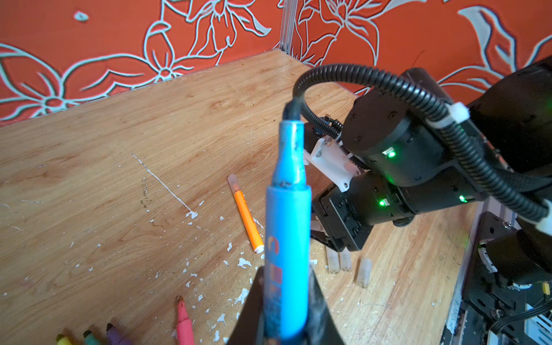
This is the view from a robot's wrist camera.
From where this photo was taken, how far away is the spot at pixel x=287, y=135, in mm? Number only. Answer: 61
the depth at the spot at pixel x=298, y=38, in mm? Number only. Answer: 737
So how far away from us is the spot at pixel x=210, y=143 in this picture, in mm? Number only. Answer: 398
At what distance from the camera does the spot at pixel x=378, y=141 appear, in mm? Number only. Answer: 134
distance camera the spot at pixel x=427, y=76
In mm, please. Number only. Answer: 130
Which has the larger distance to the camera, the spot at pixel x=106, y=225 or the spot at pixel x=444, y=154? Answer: spot at pixel x=106, y=225
